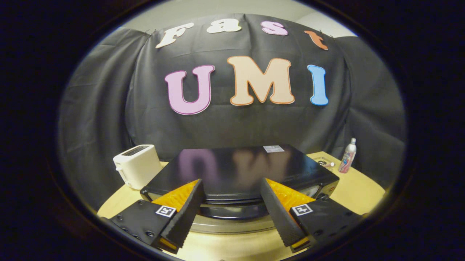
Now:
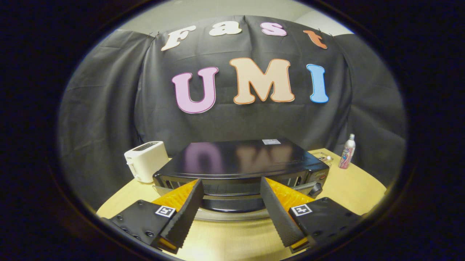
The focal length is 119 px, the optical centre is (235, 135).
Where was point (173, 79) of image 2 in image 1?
[166, 78]
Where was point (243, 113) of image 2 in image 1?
[241, 115]
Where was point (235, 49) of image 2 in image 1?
[234, 46]
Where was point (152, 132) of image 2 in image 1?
[143, 134]
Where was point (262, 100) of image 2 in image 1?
[261, 101]
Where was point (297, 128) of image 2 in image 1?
[296, 131]
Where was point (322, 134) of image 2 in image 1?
[321, 137]
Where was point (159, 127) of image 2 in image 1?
[151, 129]
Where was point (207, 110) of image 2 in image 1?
[201, 111]
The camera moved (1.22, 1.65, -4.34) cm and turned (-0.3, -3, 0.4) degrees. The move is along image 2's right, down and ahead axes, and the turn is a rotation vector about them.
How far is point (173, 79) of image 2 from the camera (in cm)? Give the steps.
In image 1: (166, 78)
Lens distortion: too large to triangulate
Depth ≈ 59.2 cm
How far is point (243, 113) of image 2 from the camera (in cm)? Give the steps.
In image 1: (241, 115)
Lens distortion: small
With the camera's turn undone = (241, 115) rotated by (0.3, 3, -0.4) degrees = (247, 114)
Parallax in x = 247 − 243 = 4 px, too small to triangulate
Depth ≈ 64.2 cm
